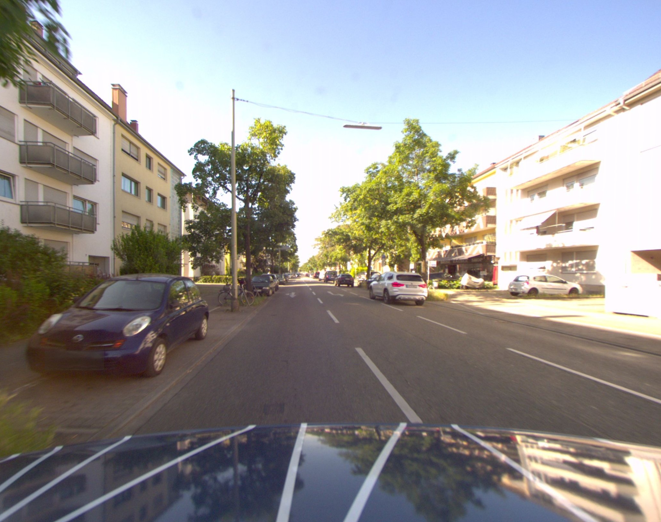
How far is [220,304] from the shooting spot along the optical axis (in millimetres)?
13335

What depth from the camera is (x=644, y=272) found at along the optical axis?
63.2 ft

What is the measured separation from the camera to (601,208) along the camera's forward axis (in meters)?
20.9

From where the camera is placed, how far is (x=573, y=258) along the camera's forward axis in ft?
74.4

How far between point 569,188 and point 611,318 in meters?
15.0

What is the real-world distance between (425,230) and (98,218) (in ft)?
66.7

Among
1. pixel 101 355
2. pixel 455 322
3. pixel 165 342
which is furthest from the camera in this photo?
pixel 455 322

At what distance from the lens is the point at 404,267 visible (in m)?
54.6

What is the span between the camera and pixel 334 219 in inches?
1341

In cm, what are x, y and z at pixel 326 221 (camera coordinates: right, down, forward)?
(-74, -458, 3464)

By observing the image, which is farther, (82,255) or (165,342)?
(82,255)

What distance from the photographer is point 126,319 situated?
14.0ft

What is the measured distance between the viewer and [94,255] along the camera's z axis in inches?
675

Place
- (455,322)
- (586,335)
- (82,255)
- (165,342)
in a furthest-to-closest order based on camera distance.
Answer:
(82,255)
(455,322)
(586,335)
(165,342)

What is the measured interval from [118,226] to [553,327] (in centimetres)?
2452

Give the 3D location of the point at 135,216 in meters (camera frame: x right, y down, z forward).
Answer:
(-15.46, -3.50, 21.94)

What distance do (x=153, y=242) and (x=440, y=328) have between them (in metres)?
11.1

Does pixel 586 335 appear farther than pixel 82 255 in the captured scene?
No

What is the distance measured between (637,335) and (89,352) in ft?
43.2

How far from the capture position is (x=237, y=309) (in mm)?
11478

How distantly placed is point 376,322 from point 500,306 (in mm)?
10137

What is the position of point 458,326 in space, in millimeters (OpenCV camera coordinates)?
(4184, 2198, 10129)

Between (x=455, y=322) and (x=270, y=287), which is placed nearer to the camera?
(x=455, y=322)
